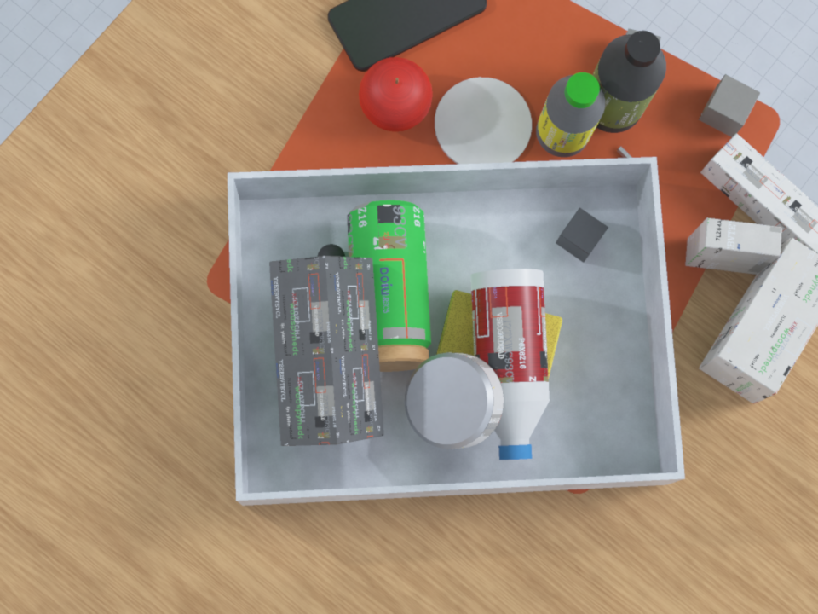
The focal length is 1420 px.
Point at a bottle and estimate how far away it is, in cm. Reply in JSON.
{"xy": [629, 78], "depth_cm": 129.1}
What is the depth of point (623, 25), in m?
2.344
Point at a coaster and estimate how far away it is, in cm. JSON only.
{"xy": [482, 122], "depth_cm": 140.1}
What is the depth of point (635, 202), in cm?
139.2
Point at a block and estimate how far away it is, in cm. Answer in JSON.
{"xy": [581, 234], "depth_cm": 134.9}
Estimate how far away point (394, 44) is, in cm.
140.9
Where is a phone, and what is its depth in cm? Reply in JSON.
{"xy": [394, 26], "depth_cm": 141.3}
